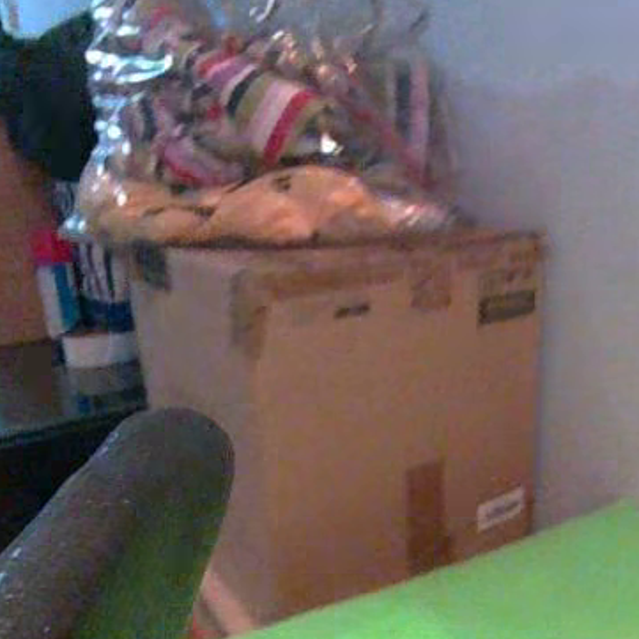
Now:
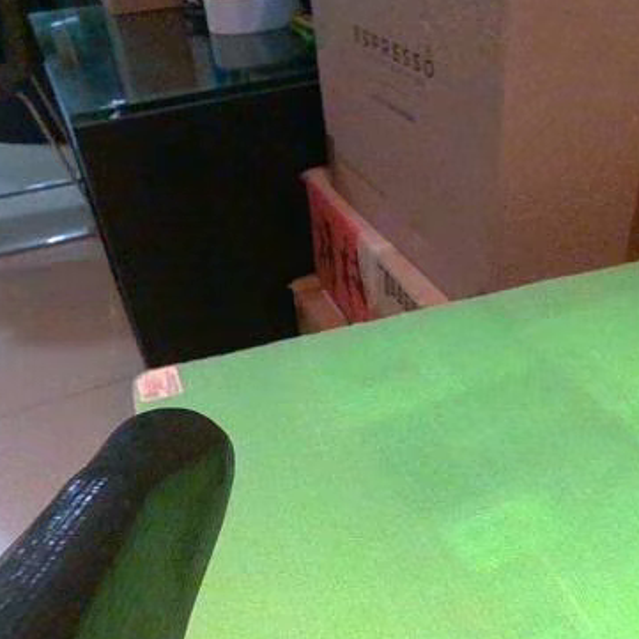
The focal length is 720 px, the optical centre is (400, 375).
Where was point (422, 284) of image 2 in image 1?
[228, 605]
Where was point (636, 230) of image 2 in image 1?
[413, 547]
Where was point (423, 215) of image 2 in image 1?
[227, 540]
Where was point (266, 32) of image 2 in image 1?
[117, 365]
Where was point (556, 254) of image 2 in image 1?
[338, 574]
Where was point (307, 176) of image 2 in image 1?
hidden
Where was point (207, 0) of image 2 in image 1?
[67, 340]
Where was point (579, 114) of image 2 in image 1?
[337, 460]
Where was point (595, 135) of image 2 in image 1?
[356, 474]
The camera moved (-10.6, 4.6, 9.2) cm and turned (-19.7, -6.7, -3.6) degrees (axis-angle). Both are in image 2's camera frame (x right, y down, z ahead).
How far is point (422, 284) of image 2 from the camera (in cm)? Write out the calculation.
Same point in image 1: (228, 605)
Lens distortion: small
Corrected for the turn = (228, 605) rotated by (19.7, 6.7, 3.6) degrees = (316, 340)
Shift in x = 316 - 422 = -106 px
Pixels from centre = 316 - 400 = -84 px
Depth = (focal length * move right - pixels from centre * move ahead) / shift = (720 * (-10.6) - (-84) * 9.2) / (-106) = (-7632 - (-772.8)) / (-106) = -6859.2 / (-106) = 64.7 cm
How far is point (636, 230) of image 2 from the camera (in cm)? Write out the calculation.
Same point in image 1: (413, 547)
Lens distortion: small
Corrected for the turn = (413, 547) rotated by (19.7, 6.7, 3.6) degrees = (494, 299)
Shift in x = 494 - 636 = -142 px
Pixels from centre = 494 - 400 = 94 px
Depth = (focal length * move right - pixels from centre * move ahead) / shift = (720 * (-10.6) - 94 * 9.2) / (-142) = (-7632 - 864.8) / (-142) = -8496.8 / (-142) = 59.8 cm
